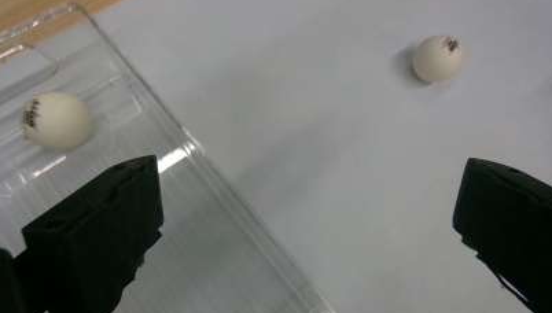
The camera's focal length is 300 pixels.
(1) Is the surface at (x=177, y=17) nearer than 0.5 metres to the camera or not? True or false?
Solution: True.
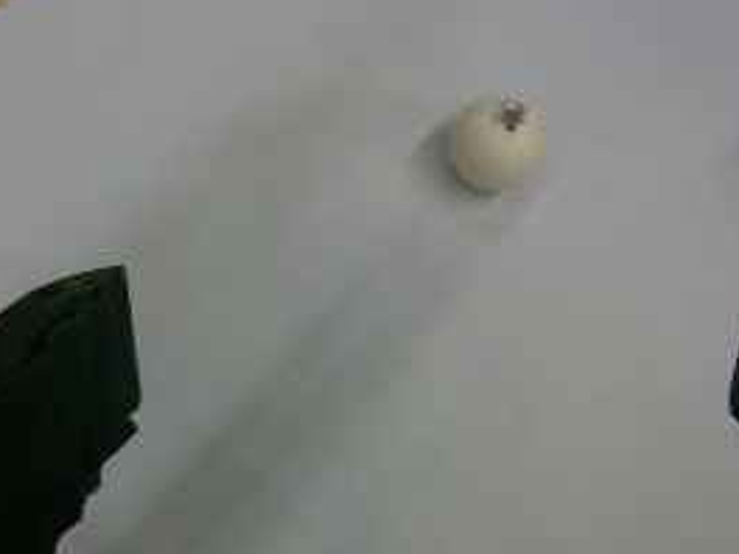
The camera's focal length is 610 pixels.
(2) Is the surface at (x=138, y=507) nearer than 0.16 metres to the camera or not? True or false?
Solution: False.
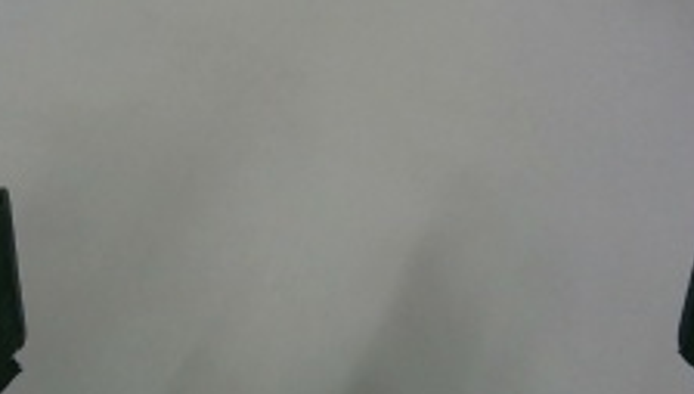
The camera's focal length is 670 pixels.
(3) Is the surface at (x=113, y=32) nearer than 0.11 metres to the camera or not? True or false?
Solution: False.
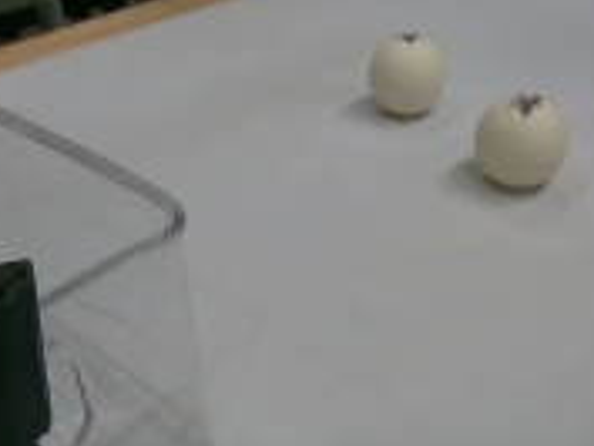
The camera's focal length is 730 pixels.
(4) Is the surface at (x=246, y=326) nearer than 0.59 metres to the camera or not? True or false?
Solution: True.
